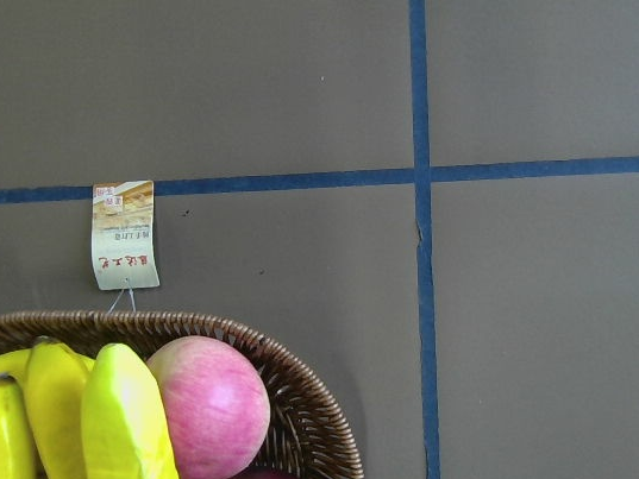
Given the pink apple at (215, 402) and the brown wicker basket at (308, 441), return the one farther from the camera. The brown wicker basket.
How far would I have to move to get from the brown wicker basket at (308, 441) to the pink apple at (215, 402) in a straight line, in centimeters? 9.2 cm.
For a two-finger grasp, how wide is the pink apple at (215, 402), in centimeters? 5.6 cm.
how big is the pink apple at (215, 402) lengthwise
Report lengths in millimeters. 79 mm.
